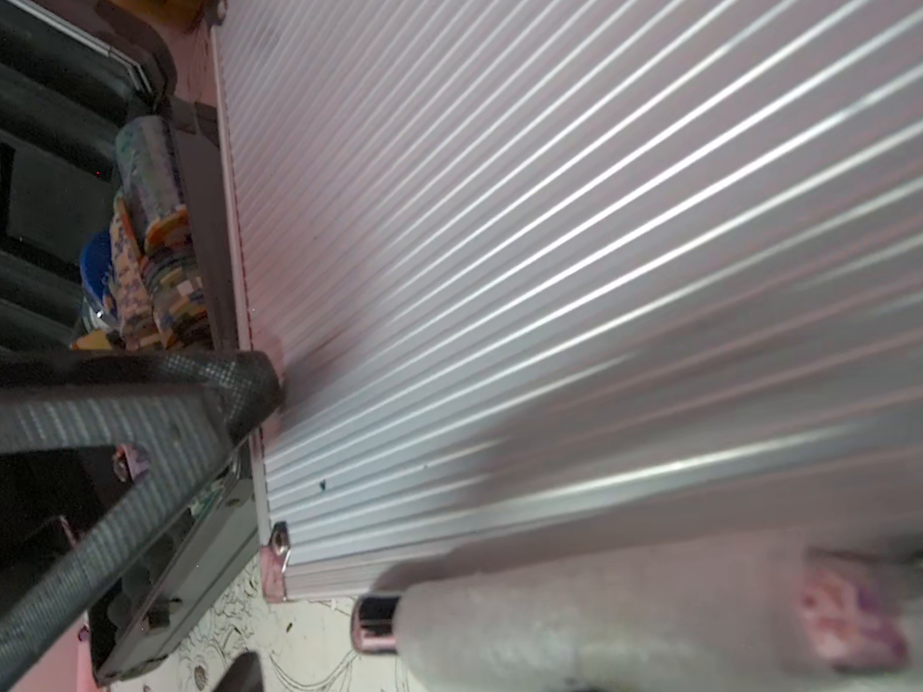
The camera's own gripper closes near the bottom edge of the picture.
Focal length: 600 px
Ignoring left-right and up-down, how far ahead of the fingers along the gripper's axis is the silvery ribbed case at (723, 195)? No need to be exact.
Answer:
Roughly 11 mm.
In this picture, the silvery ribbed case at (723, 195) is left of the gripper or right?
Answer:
That's right.
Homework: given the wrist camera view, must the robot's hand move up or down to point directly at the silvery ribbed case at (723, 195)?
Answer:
Nudge it up.
